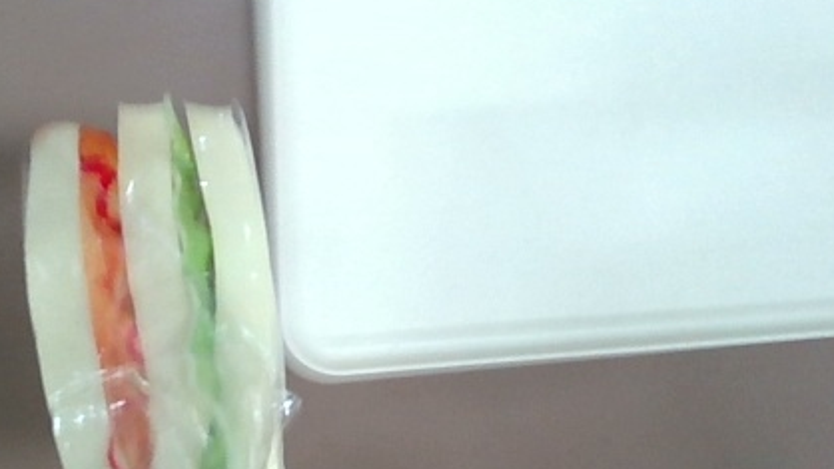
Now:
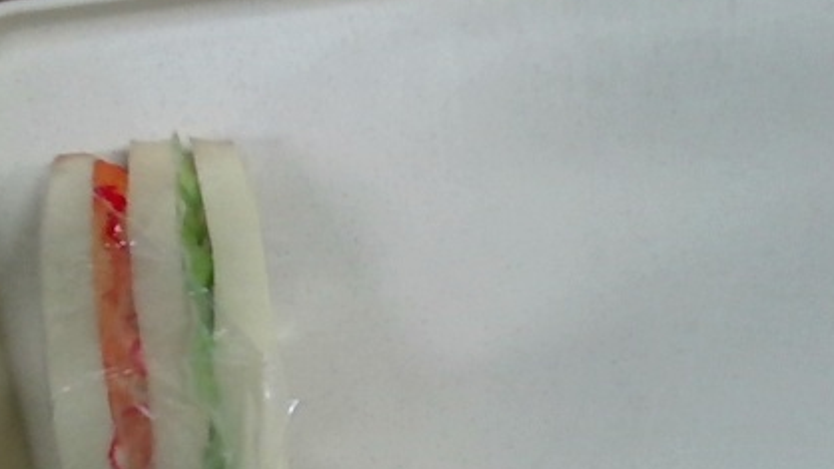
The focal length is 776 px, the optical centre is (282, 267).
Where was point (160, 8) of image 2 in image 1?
out of view
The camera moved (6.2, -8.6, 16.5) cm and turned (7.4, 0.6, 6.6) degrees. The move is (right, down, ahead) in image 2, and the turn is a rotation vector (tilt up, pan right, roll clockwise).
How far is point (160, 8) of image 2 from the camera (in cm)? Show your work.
In image 1: out of view, so can't triangulate
Depth ≈ 20.2 cm
